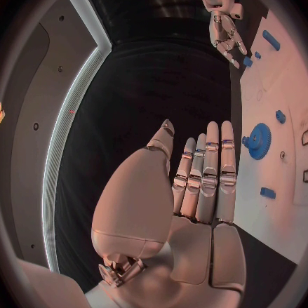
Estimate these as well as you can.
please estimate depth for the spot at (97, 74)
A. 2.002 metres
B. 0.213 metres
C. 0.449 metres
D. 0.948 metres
D. 0.948 metres

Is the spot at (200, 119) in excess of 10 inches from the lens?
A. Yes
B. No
A. Yes

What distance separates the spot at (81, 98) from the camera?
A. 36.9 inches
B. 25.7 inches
A. 36.9 inches

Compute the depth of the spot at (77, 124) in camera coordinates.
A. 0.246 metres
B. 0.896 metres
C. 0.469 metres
B. 0.896 metres

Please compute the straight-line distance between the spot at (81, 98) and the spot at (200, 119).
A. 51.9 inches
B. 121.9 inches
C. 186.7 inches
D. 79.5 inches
A. 51.9 inches

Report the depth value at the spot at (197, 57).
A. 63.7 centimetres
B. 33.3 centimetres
A. 63.7 centimetres

